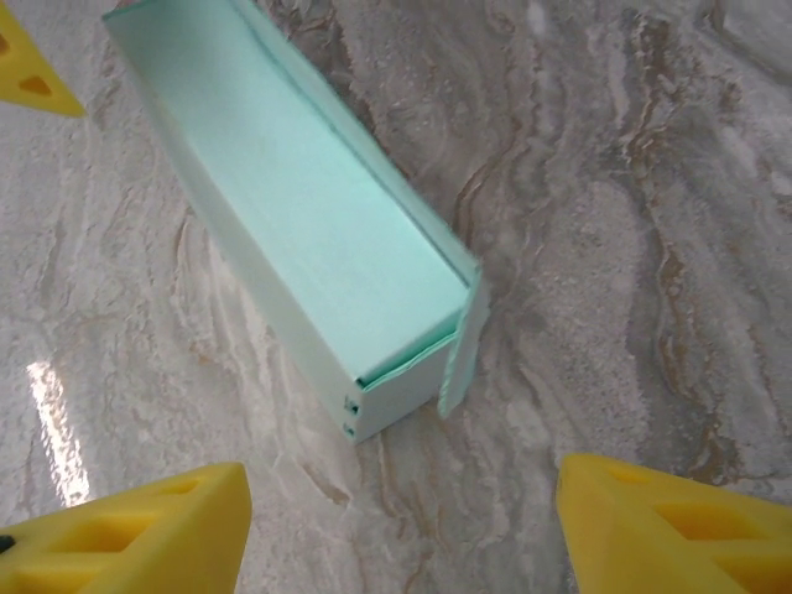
Which way and how far, on each of its three axes, should the hand travel to reach the paper box at column 309, row 235? A rough figure will do. Use a full sentence.
=> In the tool frame, the paper box at column 309, row 235 is offset from the fingertips by 0.02 meters left, 0.03 meters up and 0.06 meters forward.
